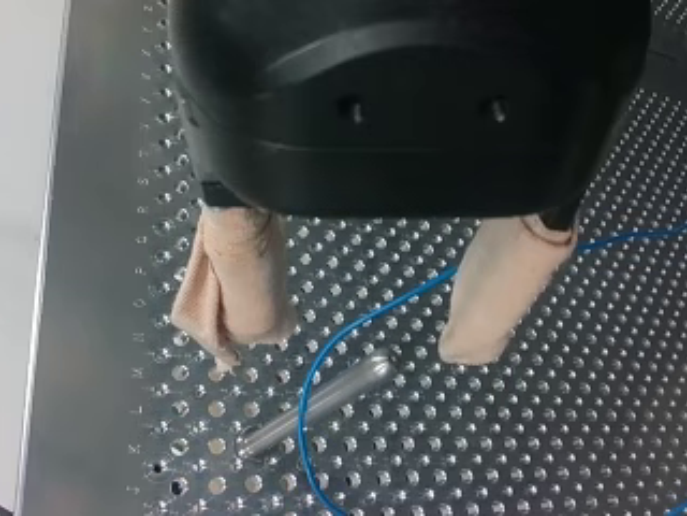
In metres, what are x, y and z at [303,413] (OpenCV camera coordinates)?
(-0.017, 0.068, 0.282)

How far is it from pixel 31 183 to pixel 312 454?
22.1 centimetres

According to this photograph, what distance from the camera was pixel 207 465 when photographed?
1.125 ft

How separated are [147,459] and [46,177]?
16.9 cm

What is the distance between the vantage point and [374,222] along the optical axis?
46.6 centimetres

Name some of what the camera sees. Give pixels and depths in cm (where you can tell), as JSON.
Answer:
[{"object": "metal post", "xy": [320, 405], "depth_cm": 27.2}, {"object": "blue cable", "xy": [376, 312]}]

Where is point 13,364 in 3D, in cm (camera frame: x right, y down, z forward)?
(-16.4, 5.3, 32.3)

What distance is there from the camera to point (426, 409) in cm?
42.2

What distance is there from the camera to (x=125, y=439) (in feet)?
1.085

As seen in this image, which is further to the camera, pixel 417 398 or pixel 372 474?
pixel 417 398

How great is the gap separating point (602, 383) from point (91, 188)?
39.0 cm

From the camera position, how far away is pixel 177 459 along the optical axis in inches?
13.29

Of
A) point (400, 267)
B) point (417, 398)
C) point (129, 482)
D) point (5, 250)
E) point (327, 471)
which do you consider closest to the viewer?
point (129, 482)

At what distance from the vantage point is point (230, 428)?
0.359 metres

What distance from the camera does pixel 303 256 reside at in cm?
42.8

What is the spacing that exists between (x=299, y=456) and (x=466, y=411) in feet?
0.411

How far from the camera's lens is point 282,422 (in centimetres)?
31.1

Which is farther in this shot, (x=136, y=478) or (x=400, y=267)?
(x=400, y=267)
